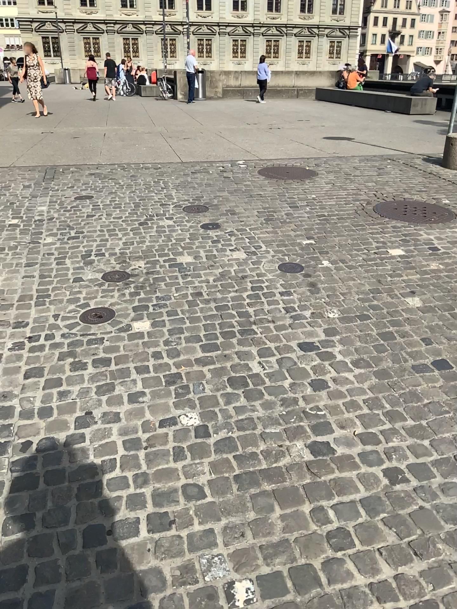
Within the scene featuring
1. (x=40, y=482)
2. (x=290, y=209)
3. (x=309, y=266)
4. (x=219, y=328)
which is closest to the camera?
(x=40, y=482)

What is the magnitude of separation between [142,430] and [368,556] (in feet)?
3.25

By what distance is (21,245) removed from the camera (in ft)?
12.7

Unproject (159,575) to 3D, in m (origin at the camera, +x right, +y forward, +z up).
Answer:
(-0.21, 1.56, -0.85)

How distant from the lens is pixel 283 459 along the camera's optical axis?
1.99 metres

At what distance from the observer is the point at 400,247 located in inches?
154

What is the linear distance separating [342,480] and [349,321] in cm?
120

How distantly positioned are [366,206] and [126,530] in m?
3.91

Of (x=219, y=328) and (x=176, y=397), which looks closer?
(x=176, y=397)

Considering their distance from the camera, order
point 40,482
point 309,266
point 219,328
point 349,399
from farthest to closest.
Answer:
point 309,266
point 219,328
point 349,399
point 40,482

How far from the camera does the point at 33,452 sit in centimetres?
201

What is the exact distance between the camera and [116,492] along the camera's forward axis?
1835 mm

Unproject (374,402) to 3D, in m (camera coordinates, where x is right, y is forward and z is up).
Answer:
(0.66, 2.28, -0.47)

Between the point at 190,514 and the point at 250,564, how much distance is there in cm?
27

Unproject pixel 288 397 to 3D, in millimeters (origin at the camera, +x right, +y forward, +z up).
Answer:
(277, 2324, -456)

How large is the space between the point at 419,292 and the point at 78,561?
2505mm

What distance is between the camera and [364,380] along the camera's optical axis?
95.5 inches

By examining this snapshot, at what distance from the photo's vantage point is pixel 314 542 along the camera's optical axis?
1660 millimetres

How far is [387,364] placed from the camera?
2.54 meters

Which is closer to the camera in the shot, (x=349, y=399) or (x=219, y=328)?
(x=349, y=399)

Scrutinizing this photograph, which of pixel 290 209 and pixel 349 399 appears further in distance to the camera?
pixel 290 209

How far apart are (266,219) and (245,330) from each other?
190 cm

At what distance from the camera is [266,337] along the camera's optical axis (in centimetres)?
276
